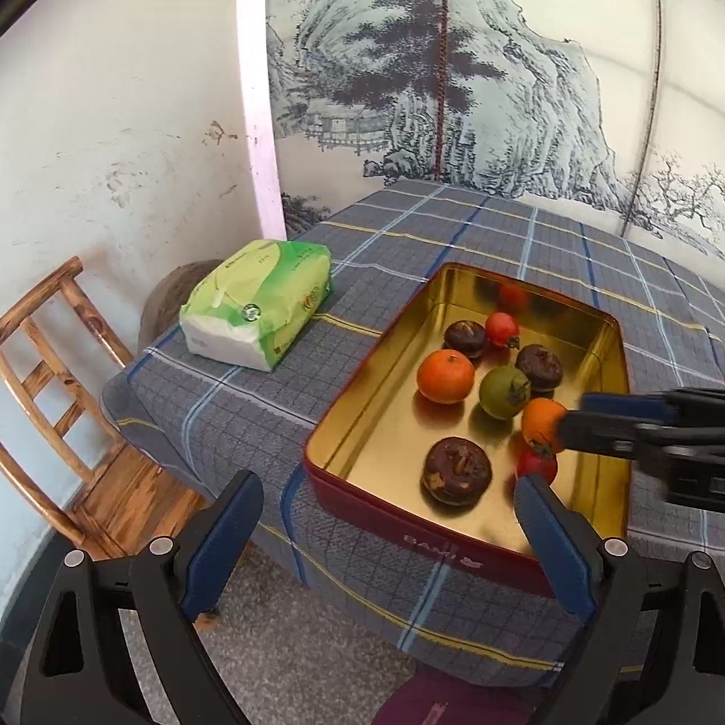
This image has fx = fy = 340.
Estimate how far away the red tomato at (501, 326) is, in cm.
29.1
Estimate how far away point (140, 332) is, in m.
0.730
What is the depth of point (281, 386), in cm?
26.1
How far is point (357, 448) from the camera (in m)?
0.226
